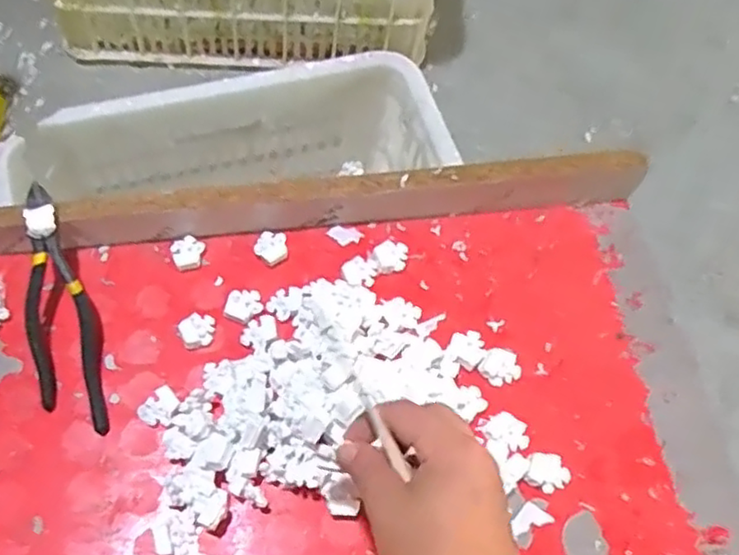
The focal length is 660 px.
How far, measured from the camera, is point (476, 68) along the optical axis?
3.721 feet

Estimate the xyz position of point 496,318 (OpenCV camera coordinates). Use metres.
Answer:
(0.097, 0.035, 0.559)

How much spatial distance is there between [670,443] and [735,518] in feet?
0.200

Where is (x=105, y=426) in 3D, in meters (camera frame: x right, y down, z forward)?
(-0.202, 0.114, 0.472)

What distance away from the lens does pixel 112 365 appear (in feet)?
1.632

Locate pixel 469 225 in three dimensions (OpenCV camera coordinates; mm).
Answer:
(80, -42, 603)

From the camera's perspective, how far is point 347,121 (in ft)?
2.449

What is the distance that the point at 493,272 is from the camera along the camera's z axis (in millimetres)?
582

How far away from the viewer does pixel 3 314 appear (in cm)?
49.7

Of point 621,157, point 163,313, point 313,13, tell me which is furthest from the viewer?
point 313,13

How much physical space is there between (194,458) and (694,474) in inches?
14.09

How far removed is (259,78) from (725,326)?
2.199 ft

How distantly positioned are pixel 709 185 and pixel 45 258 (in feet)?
2.980

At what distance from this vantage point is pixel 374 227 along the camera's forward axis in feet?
1.927

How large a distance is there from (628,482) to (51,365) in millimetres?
438

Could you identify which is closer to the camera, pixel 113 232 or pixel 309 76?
pixel 113 232

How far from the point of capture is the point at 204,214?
54.7 centimetres

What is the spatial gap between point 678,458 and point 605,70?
0.787 metres

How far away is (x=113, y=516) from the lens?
0.443 metres

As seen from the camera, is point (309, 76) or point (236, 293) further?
point (309, 76)

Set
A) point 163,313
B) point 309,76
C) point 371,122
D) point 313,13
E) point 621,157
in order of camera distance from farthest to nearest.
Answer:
point 313,13 → point 371,122 → point 309,76 → point 621,157 → point 163,313

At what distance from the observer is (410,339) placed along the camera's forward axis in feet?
1.739

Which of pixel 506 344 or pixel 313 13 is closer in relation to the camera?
pixel 506 344
